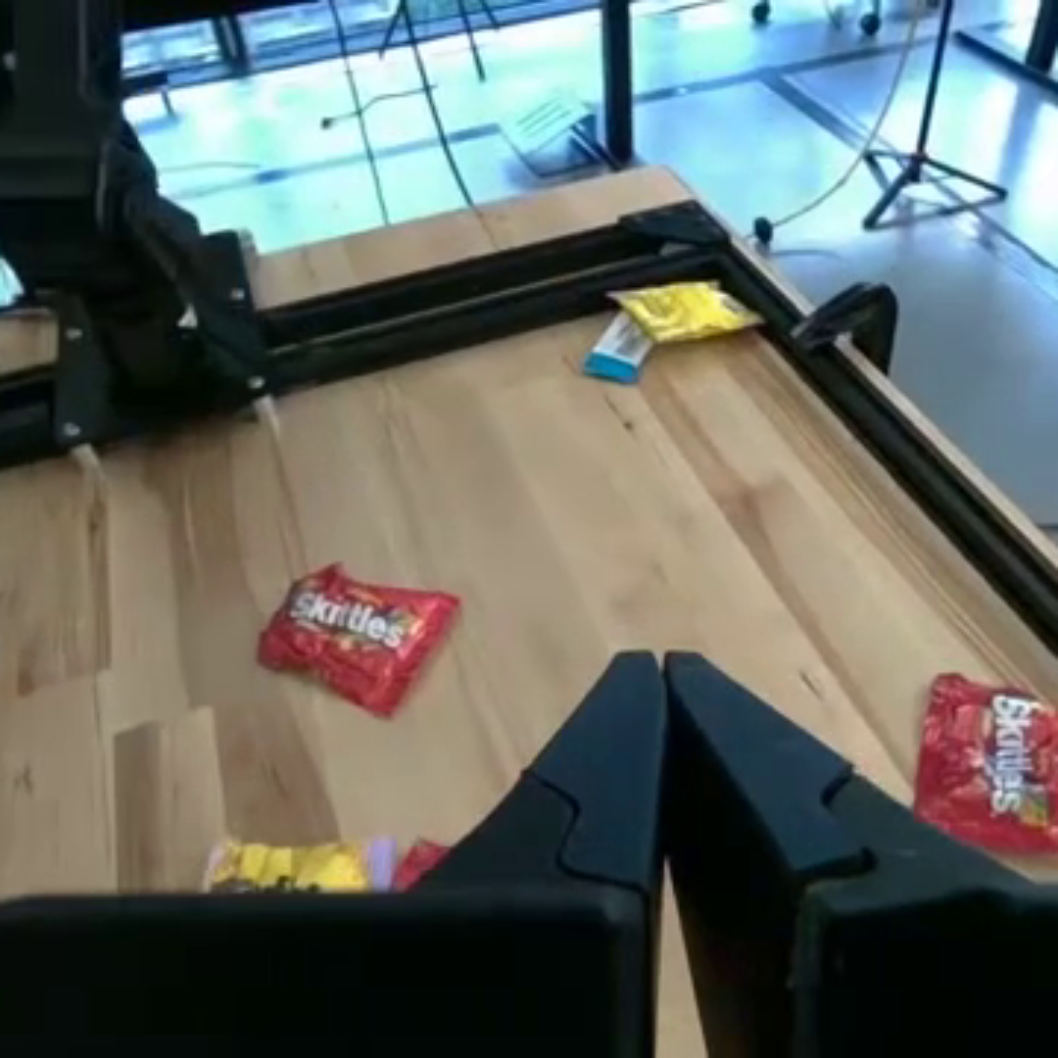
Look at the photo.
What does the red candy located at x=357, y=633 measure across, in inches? Something like 2.0 in.
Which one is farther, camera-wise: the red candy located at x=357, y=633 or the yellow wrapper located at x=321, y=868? Probably the red candy.
